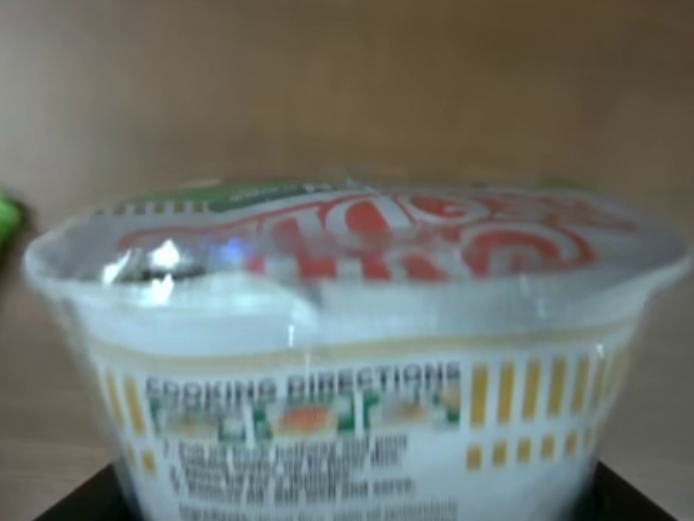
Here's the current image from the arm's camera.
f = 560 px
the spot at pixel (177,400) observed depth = 5.7 centimetres
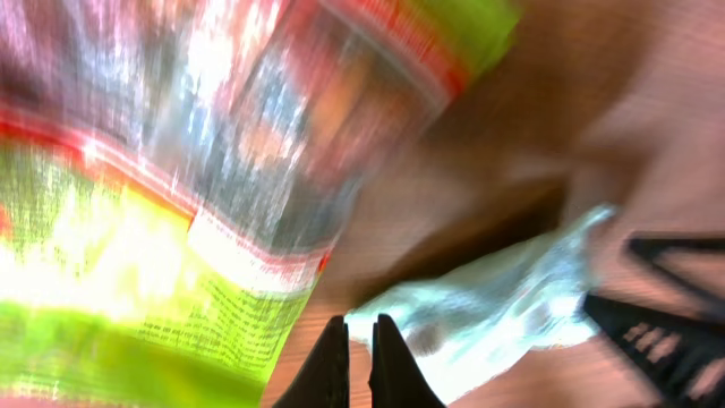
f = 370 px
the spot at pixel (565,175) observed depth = 16.9 centimetres
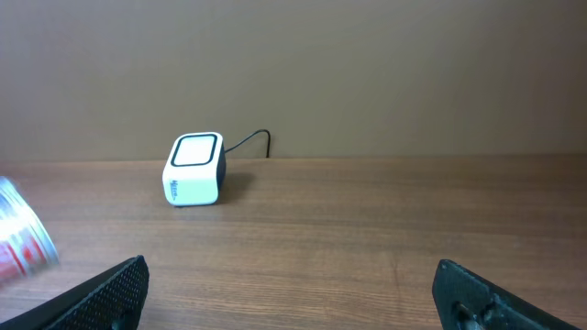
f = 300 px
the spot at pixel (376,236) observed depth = 39.0 centimetres
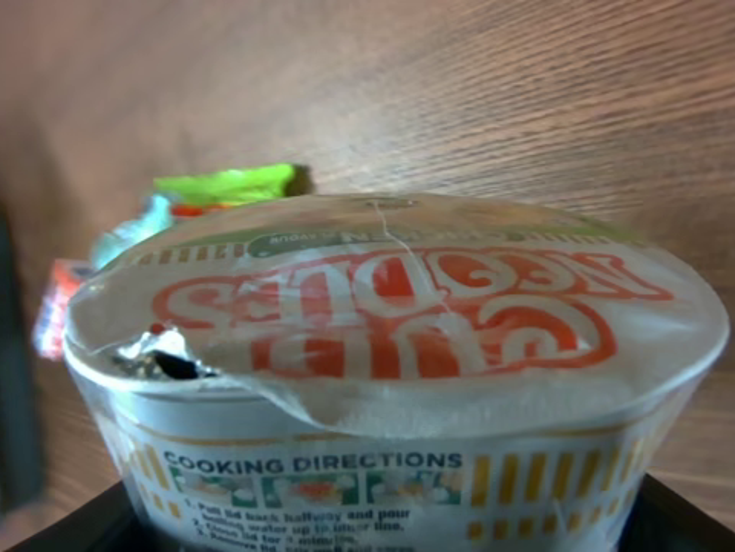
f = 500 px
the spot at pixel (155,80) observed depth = 34.7 centimetres
